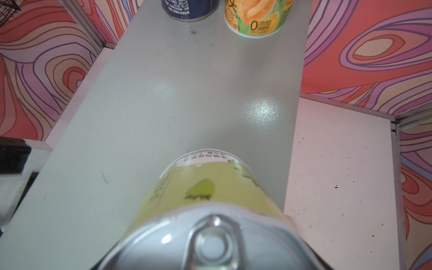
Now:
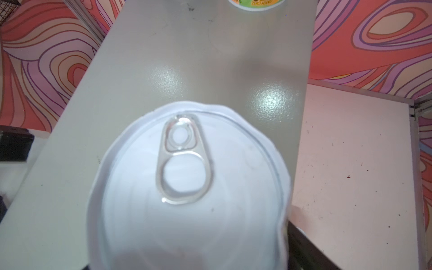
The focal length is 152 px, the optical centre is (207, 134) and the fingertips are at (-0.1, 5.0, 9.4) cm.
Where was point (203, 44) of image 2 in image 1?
[203, 65]
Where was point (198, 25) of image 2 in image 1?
[199, 48]
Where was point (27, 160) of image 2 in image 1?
[23, 172]
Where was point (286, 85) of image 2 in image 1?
[279, 100]
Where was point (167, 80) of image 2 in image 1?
[168, 95]
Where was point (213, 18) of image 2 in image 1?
[213, 42]
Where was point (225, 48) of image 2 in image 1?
[223, 70]
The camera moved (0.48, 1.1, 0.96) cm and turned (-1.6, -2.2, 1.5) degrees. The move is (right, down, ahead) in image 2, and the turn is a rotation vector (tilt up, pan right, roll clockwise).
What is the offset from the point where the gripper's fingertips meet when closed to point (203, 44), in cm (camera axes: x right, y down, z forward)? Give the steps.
In image 1: (203, 65)
Lens distortion: small, but non-square pixels can throw off triangulation
Depth ≈ 15.2 cm
Right of the camera ≈ -0.4 cm
Down from the camera ≈ -8.5 cm
Offset = (right, down, depth) − fingertips = (-0.4, -8.5, 15.2) − (-0.1, 5.0, 9.4) = (-0.3, -13.5, 5.8) cm
Is that point where the fingertips would close? no
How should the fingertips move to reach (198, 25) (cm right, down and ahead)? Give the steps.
In image 1: (199, 48)
Lens distortion: small, but non-square pixels can throw off triangulation
Depth ≈ 15.9 cm
Right of the camera ≈ -0.9 cm
Down from the camera ≈ -10.7 cm
Offset = (right, down, depth) − fingertips = (-0.9, -10.7, 15.9) − (-0.1, 5.0, 9.4) = (-0.8, -15.7, 6.5) cm
Is that point where the fingertips would close? no
